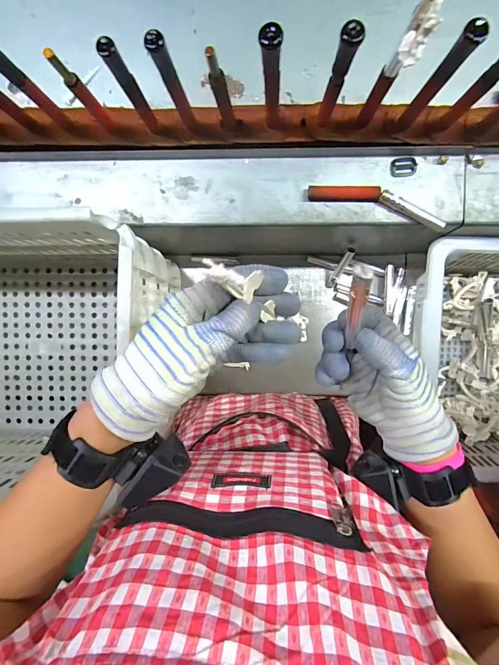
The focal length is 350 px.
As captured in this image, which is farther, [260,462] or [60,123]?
[60,123]

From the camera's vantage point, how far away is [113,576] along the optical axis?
8.91 inches

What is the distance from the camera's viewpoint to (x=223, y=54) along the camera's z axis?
0.45 metres

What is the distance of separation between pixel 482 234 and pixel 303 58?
0.34 m

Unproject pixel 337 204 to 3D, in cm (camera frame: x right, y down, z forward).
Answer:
(11.8, -17.2, 46.4)

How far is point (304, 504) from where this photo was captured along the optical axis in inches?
11.19

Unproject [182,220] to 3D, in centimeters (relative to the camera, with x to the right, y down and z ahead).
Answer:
(-9.1, -15.3, 47.3)

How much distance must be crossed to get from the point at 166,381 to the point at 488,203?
0.48m

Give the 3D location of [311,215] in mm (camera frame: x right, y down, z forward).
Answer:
(83, -157, 464)

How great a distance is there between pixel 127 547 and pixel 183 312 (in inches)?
6.83

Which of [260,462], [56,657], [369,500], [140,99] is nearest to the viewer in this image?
[56,657]

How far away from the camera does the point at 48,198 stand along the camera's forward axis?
47.5 cm

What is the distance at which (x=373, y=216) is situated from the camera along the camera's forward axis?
45.9 centimetres

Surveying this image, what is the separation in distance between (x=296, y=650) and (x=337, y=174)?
48.0 centimetres

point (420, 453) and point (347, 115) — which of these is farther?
point (347, 115)

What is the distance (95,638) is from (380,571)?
0.18m

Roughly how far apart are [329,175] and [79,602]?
0.50 m

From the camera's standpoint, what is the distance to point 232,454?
37.6 cm

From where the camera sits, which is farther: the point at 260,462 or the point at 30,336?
the point at 30,336

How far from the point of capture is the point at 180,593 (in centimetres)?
21.1

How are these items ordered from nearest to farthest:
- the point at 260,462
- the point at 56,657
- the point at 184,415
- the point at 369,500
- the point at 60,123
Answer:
the point at 56,657, the point at 369,500, the point at 260,462, the point at 60,123, the point at 184,415

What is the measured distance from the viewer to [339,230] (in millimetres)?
599

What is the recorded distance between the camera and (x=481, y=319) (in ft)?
1.87
